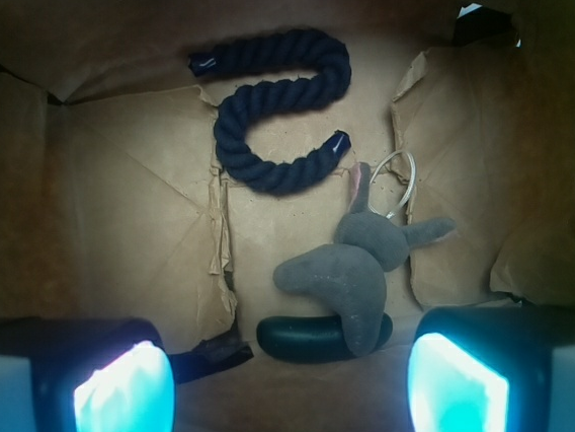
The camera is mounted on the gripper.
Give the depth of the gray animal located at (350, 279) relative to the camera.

6.1 in.

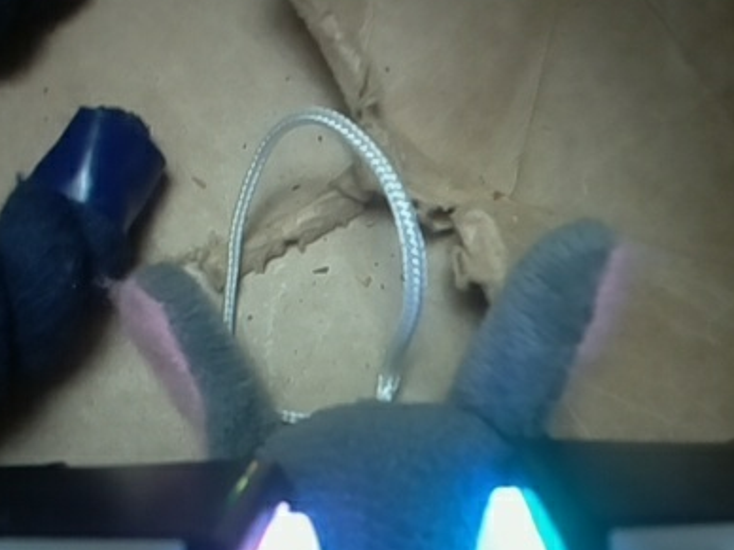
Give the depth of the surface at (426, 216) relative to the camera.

3.3 in.

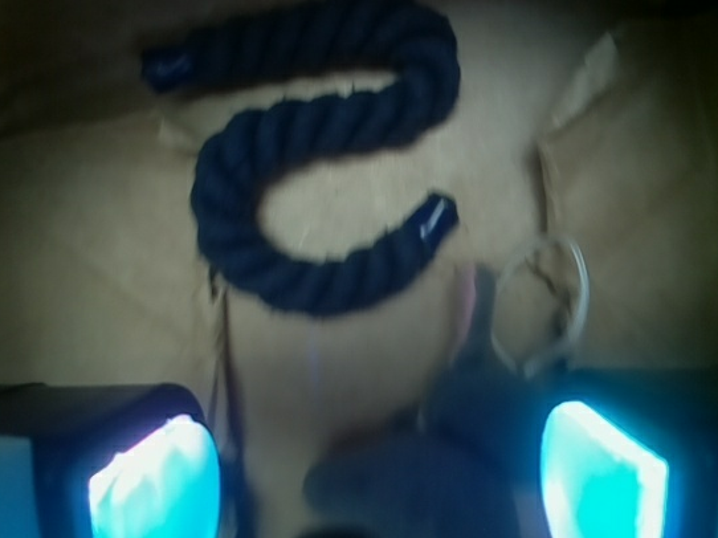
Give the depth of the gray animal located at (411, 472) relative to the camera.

4.1 in.

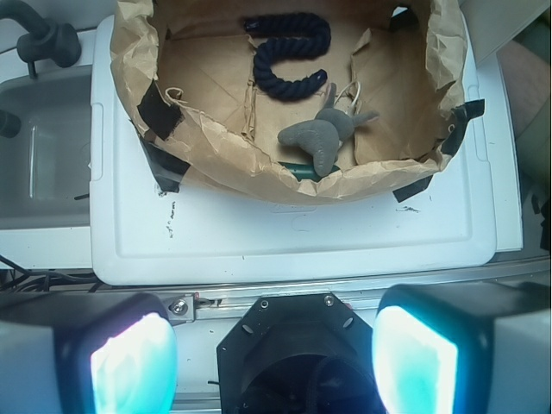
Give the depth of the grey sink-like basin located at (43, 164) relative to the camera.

11.8 in.

